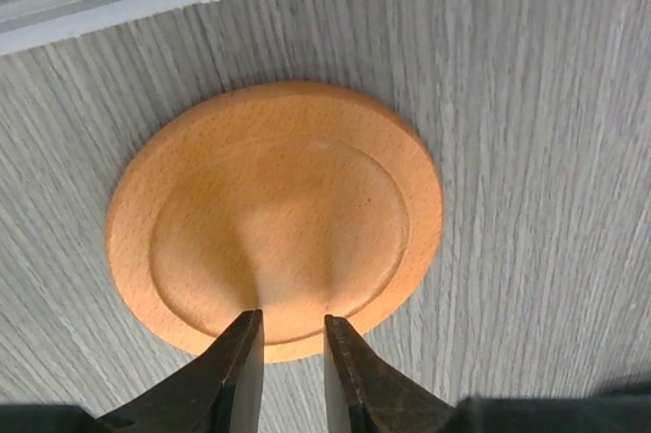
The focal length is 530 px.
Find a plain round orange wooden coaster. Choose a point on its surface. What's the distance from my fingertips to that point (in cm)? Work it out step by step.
Where the fingertips would meet: at (289, 322), depth: about 14.9 cm
Plain round orange wooden coaster: at (276, 214), depth: about 13.0 cm
Forward = object depth - fingertip depth = 13.0 - 14.9 = -1.9 cm
Right of the fingertips: about -0.3 cm
Down from the fingertips: about -2.9 cm
Straight-line distance = sqrt(forward^2 + right^2 + down^2) = sqrt((-1.9)^2 + (-0.3)^2 + (-2.9)^2) = 3.5 cm
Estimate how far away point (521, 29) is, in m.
0.123
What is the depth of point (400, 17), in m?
0.115
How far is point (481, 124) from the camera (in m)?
0.137
